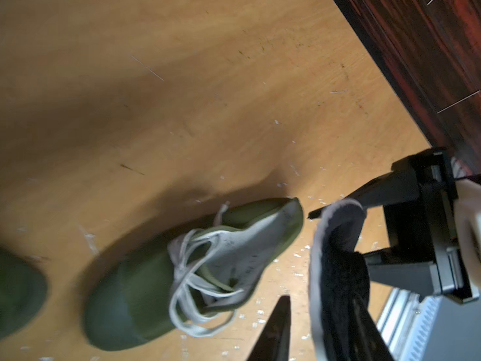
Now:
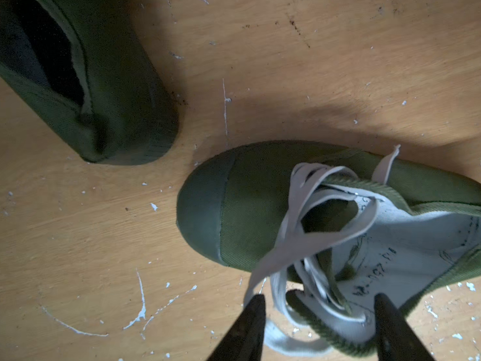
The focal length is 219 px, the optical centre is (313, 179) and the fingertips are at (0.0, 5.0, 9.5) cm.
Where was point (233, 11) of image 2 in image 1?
[69, 176]
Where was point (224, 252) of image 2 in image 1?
[144, 332]
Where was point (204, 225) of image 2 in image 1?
[117, 327]
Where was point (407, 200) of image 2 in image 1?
[237, 225]
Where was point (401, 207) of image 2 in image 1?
[234, 230]
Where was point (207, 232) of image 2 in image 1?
[122, 330]
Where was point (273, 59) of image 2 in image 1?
[118, 193]
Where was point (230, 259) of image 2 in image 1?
[150, 333]
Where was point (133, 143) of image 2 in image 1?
[22, 308]
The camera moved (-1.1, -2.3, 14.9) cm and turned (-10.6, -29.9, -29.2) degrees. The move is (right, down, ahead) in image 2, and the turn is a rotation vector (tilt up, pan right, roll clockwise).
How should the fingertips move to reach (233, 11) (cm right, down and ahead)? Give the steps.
Same point in image 1: (69, 176)
Lens distortion: small, but non-square pixels can throw off triangulation
Estimated depth ≈ 18.3 cm
Right of the camera ≈ -6.7 cm
Down from the camera ≈ -13.1 cm
Offset = (right, down, depth) - fingertips = (-6.7, -13.1, 18.3) - (0.0, 5.0, 9.5) = (-6.7, -18.1, 8.8) cm
Is that point where the fingertips would close? no
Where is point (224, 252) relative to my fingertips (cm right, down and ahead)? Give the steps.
Same point in image 1: (144, 332)
Lens distortion: small, but non-square pixels can throw off triangulation
Estimated depth ≈ 16.0 cm
Right of the camera ≈ -6.5 cm
Down from the camera ≈ 5.0 cm
Offset = (right, down, depth) - fingertips = (-6.5, 5.0, 16.0) - (0.0, 5.0, 9.5) = (-6.5, 0.0, 6.5) cm
Is that point where the fingertips would close? no
